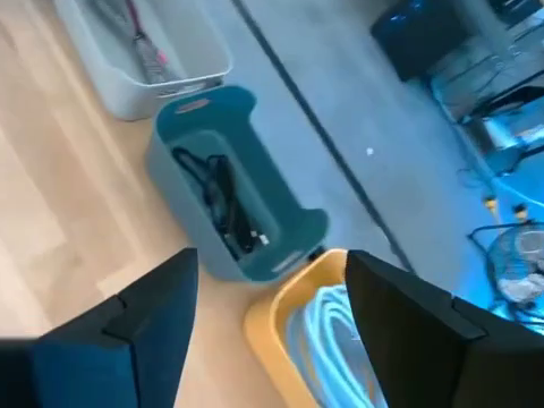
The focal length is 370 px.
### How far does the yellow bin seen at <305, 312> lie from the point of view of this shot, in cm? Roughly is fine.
35 centimeters

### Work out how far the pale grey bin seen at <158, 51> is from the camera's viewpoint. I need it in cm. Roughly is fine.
45 centimeters

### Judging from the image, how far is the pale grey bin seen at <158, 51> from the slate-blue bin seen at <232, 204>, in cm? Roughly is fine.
21 centimeters

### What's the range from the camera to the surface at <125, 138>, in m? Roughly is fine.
0.40 meters

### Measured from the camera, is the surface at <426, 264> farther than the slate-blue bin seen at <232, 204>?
yep

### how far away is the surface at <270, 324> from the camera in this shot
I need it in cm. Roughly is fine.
34 centimeters

